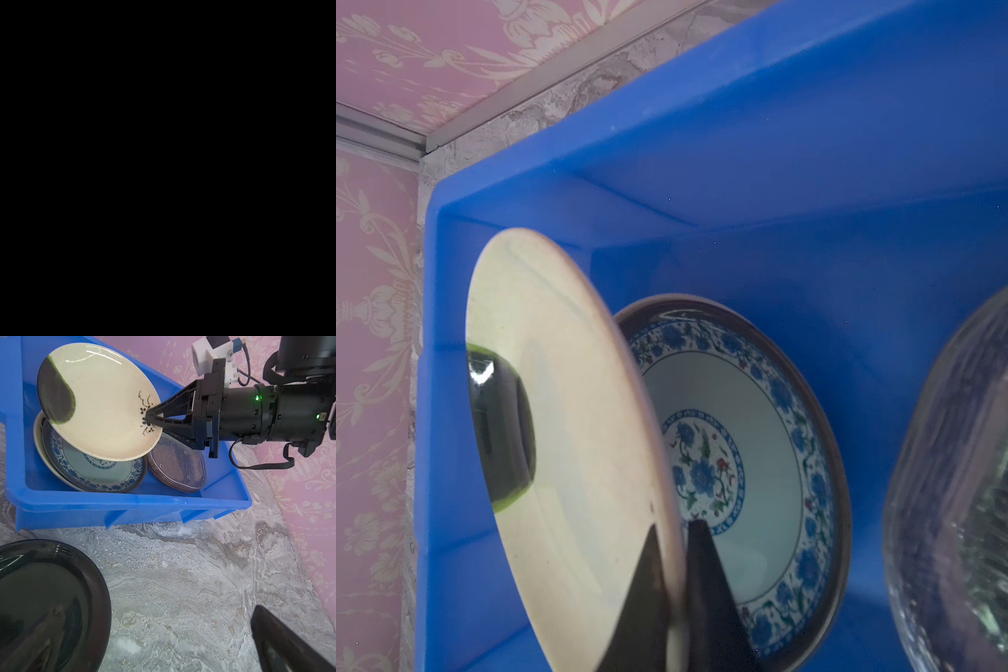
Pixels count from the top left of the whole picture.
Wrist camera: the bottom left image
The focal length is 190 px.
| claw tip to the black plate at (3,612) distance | 16.4 centimetres. |
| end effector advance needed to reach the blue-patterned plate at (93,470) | 20.8 centimetres. |
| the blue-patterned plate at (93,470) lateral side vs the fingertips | Left. |
